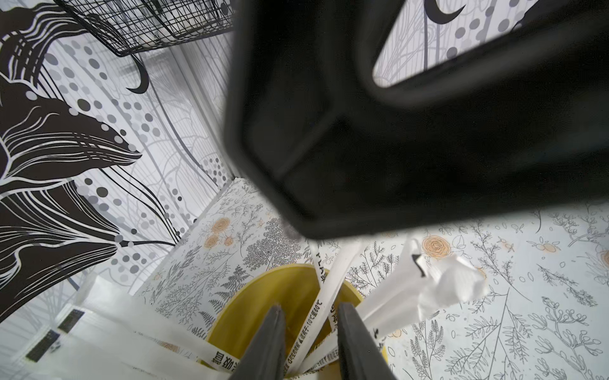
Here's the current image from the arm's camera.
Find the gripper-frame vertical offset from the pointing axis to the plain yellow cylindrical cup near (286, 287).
Down: 5.5 cm.
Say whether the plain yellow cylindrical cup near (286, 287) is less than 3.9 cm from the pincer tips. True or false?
False.
